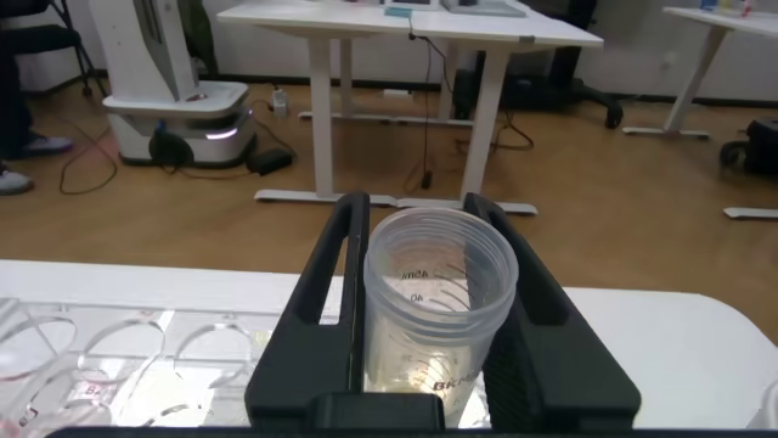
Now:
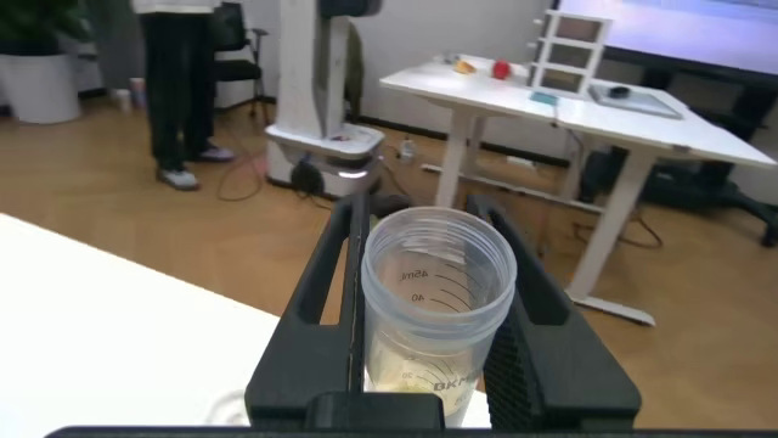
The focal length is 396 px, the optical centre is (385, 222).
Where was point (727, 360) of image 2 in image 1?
[595, 227]
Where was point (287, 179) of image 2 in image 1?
[146, 155]
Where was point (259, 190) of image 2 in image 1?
[115, 174]
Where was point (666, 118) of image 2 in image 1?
[512, 17]
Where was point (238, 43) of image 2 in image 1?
[35, 4]
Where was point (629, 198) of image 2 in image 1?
[494, 100]
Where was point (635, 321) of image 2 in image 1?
[519, 214]
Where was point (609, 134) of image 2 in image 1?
[463, 35]
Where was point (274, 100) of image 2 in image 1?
[105, 69]
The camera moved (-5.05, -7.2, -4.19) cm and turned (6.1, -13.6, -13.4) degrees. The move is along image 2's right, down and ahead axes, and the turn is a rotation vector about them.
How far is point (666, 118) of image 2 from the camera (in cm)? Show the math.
Match in image 1: (512, 17)
Lens distortion: small
Without the rotation = (512, 17) rotated by (-6.1, 13.6, 13.4) degrees = (662, 94)
Parallax in y = 94 - 118 = -24 px
Pixels from centre = 94 - 222 = -128 px
Depth = (focal length * move down - pixels from centre * move ahead) / parallax = (396 * (-7.2) - (-128) * (-4.19)) / (-24) = (-2851.2 - 536.32) / (-24) = -3387.52 / (-24) = 141.1 cm
